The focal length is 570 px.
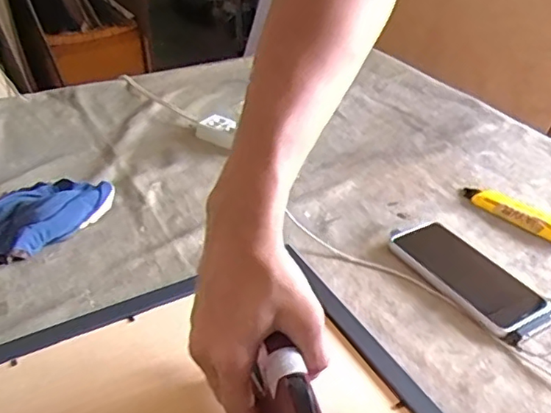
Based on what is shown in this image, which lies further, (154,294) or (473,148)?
(473,148)

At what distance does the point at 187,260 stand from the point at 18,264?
178mm

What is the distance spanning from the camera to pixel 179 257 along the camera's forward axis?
2.012 feet

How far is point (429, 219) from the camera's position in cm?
68.3

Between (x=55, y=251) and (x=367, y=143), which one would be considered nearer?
(x=55, y=251)

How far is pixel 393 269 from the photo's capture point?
0.61 metres

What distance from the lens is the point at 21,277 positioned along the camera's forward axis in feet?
1.92

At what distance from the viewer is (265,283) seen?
335 millimetres

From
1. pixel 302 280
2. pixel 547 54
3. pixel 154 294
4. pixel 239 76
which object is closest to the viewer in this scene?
pixel 302 280

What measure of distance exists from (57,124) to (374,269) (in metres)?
0.55

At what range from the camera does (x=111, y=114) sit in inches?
35.28

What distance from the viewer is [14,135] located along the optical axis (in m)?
0.83

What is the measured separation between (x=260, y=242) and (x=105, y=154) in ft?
1.70

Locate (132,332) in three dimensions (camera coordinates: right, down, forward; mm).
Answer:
(-131, 115, 510)

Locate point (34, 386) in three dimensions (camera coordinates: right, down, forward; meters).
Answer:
(-0.199, 0.149, 0.460)

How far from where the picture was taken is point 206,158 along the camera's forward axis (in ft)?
2.58

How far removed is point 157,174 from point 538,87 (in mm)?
1131

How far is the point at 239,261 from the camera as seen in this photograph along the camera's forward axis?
0.34 metres

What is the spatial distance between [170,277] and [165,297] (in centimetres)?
3.5

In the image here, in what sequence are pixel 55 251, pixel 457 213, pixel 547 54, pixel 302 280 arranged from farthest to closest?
pixel 547 54
pixel 457 213
pixel 55 251
pixel 302 280

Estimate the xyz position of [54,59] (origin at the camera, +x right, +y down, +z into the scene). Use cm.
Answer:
(-91.3, -60.6, 231.7)

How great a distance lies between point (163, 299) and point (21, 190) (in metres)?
0.28
